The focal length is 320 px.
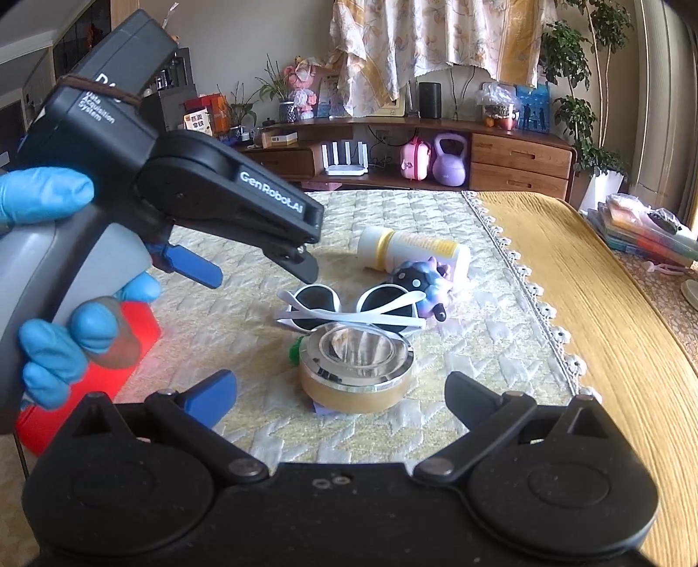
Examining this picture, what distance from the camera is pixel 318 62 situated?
1528 millimetres

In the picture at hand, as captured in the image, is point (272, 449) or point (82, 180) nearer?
point (82, 180)

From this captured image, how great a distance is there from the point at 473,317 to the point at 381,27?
68.25 inches

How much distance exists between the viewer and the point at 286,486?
0.051m

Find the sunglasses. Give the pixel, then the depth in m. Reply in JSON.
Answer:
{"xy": [317, 298], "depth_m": 0.267}

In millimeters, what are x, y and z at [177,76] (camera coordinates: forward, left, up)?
(1819, 1261, 1693)

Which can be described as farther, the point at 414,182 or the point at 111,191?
the point at 414,182

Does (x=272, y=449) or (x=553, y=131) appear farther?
(x=553, y=131)

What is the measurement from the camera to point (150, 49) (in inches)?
3.48

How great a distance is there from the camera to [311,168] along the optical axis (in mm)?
1710

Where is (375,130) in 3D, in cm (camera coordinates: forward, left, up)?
(175.7, -19.5, 100.2)

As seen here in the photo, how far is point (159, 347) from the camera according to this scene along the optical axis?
0.869 feet

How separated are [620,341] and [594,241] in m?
0.215

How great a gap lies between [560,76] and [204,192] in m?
1.753

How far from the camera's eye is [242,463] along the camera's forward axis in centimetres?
5.6

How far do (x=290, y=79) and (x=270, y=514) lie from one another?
6.897 ft

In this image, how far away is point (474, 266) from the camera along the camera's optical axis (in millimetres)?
330

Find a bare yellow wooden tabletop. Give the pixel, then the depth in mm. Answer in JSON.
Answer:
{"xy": [611, 305], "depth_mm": 259}

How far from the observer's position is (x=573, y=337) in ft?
0.765
